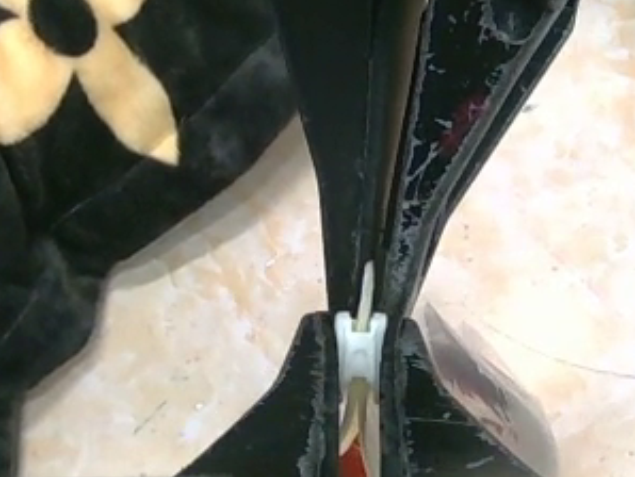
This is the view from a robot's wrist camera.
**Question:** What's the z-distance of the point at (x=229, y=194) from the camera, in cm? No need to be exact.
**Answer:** Around 48 cm.

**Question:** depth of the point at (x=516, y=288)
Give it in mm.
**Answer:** Around 410 mm.

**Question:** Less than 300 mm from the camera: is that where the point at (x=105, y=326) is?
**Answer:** Nope.

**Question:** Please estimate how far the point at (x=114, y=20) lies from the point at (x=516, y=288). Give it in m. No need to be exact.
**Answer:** Around 0.24 m.

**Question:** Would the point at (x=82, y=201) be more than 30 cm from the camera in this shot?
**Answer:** Yep.

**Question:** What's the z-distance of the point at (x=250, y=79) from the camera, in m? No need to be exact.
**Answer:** Around 0.44 m.

